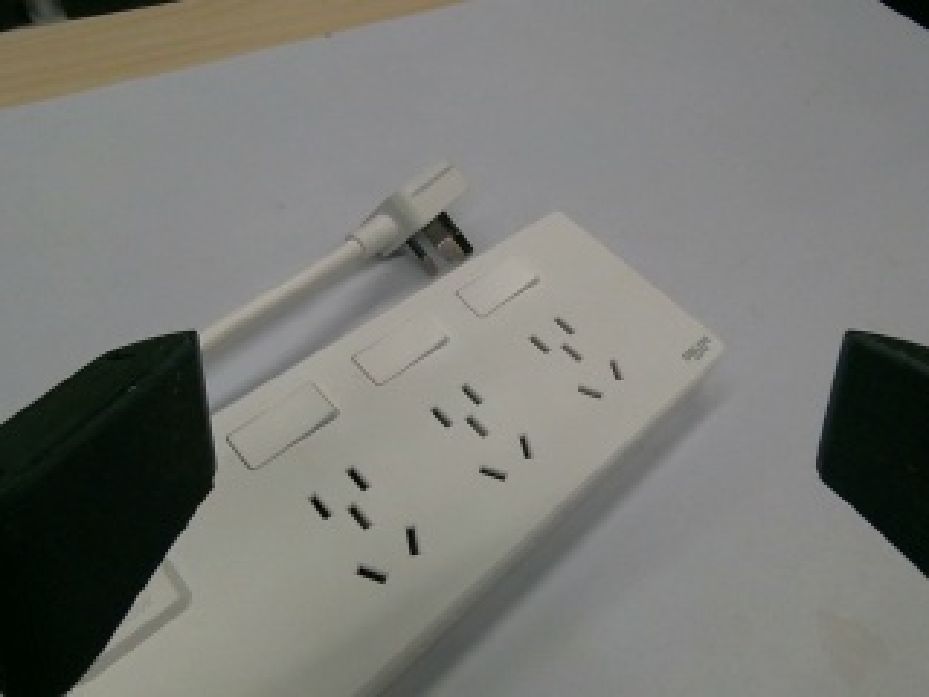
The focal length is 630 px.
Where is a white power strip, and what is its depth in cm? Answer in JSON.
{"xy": [410, 454], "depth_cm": 18.0}
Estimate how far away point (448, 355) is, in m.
0.20
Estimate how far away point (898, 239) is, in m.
0.30
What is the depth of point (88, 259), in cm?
23.7
